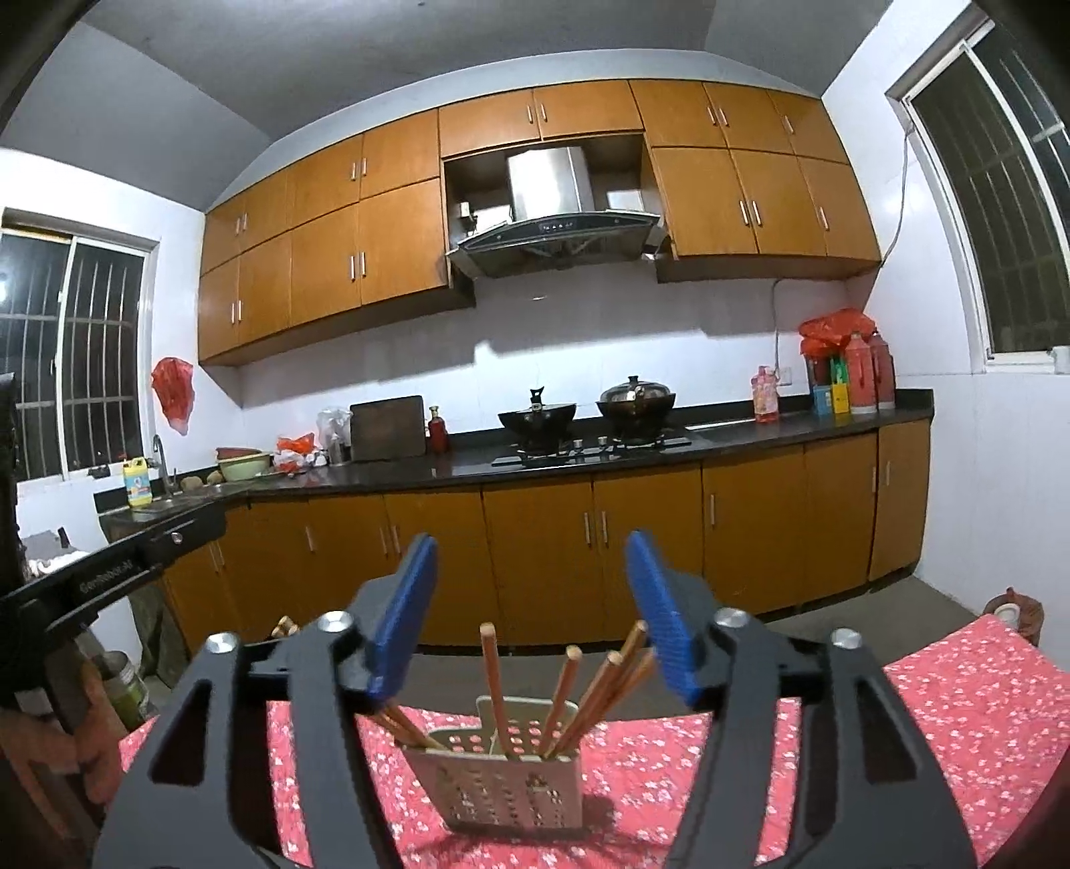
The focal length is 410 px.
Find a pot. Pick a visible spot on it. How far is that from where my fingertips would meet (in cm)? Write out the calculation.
Where the fingertips would meet: at (538, 547), depth: about 12.9 cm
Pot: at (540, 426), depth: about 154.0 cm
Ahead = object depth - fingertip depth = 154.0 - 12.9 = 141.1 cm
Right of the fingertips: about 2.1 cm
Down from the fingertips: about -6.3 cm
Total distance = sqrt(ahead^2 + right^2 + down^2) = sqrt(141.1^2 + 2.1^2 + (-6.3)^2) = 141.3 cm
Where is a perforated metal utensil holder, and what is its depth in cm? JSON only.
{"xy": [477, 785], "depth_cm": 22.0}
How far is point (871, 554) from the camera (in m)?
1.235
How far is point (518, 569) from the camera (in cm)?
140.7
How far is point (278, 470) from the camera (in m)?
1.894
